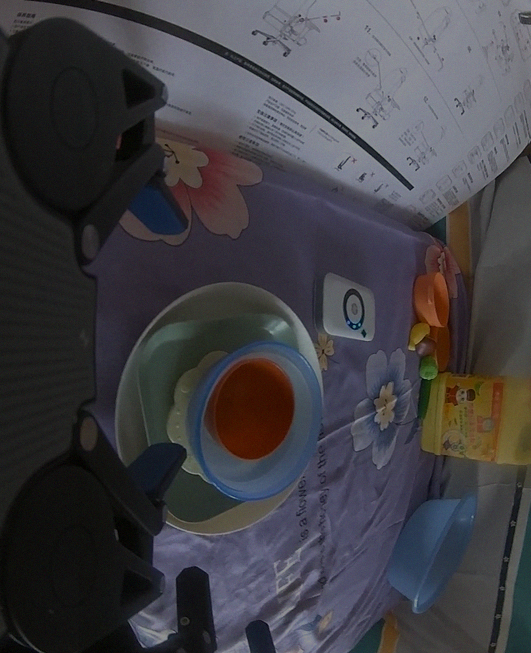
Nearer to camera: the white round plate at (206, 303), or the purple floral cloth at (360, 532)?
The white round plate.
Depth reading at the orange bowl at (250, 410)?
0.215 m.
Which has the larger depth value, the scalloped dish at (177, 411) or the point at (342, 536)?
The point at (342, 536).
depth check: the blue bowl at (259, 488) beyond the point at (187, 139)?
No.
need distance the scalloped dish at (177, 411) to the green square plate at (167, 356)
0.036 m.
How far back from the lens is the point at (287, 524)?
0.289 m.
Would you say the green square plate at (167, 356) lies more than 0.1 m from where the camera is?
Yes.
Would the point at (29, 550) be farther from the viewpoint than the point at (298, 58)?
No.
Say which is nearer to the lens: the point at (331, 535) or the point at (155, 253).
The point at (155, 253).
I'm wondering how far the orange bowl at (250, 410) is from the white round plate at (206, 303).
0.078 m.
